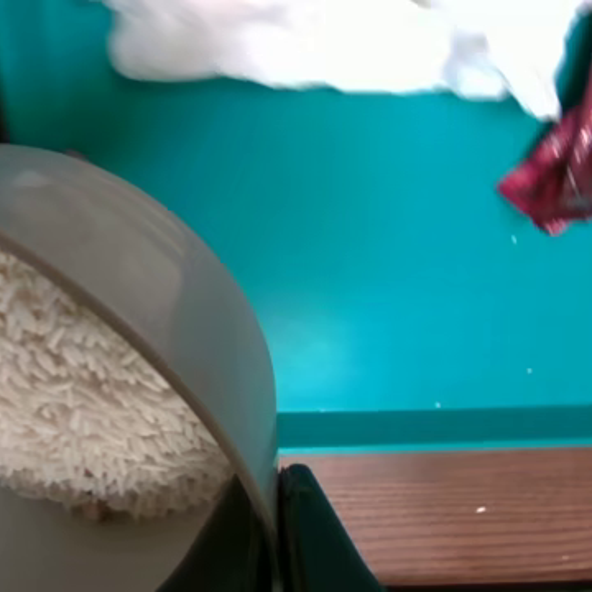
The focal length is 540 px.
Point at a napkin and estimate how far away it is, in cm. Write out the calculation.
Position in the image: (290, 41)
Endpoints: (111, 60), (561, 60)
Size in pixels = 561 − 111 = 450 px
True size ≈ 15.0 cm
Distance = focal length × true size / size in pixels = 540 × 15.0 / 450 = 18.0 cm
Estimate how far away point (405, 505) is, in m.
0.300
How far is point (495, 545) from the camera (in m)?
0.317
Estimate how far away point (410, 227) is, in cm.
22.7
